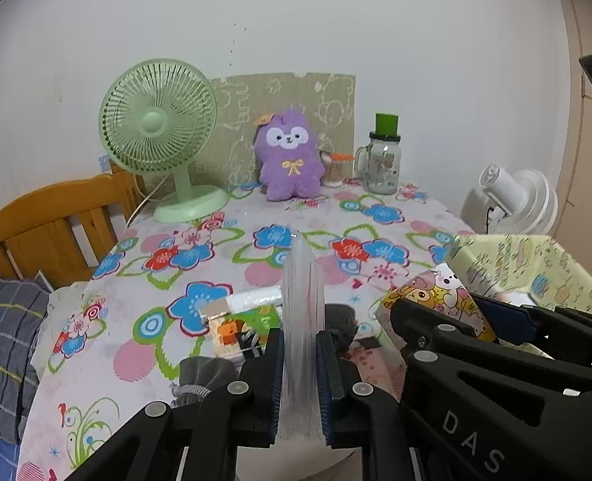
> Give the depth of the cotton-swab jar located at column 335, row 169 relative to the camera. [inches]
Close to 24.3in.
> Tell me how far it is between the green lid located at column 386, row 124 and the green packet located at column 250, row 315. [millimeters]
Best guess: 491mm.
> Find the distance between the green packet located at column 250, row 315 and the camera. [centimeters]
It's 25.6cm away.
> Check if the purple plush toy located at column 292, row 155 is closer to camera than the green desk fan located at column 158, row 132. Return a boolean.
False
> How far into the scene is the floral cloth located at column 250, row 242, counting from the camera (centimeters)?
Around 42.6cm.
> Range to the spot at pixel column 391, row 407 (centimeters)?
The spot at pixel column 391, row 407 sits about 6.1cm away.
